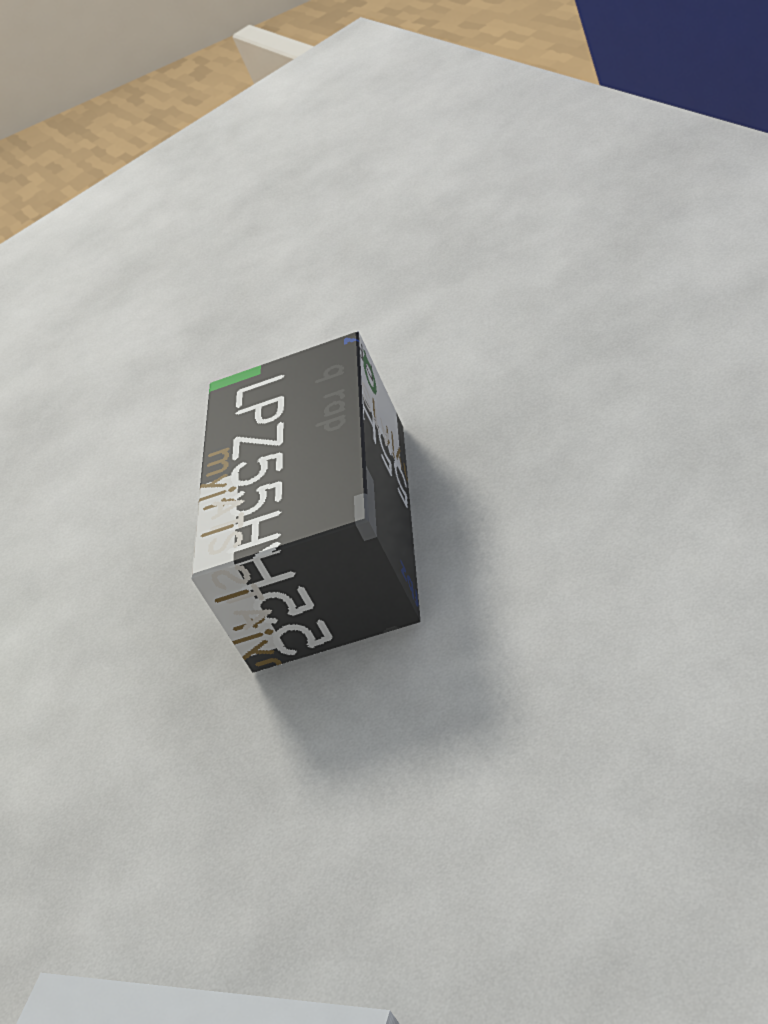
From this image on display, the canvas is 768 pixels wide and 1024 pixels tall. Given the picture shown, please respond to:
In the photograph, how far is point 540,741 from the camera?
32.8cm

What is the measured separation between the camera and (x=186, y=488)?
46.0 centimetres

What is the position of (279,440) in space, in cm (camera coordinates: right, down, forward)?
(-2.9, -2.0, 38.8)

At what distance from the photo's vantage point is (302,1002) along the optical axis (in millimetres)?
293

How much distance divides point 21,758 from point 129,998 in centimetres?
10.2

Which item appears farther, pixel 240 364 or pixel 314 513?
pixel 240 364

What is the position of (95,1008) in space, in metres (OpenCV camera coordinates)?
(-0.065, 0.112, 0.311)

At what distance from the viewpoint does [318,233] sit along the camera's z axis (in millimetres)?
559

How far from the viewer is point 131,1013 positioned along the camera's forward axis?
307mm

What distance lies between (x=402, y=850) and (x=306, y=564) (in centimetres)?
7.8

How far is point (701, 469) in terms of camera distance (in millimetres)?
376

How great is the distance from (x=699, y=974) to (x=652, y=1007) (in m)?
0.011

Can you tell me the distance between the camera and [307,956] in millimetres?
308

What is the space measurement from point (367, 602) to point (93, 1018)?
0.122 meters

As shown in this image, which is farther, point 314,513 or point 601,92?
point 601,92

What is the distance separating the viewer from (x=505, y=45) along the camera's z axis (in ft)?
9.604
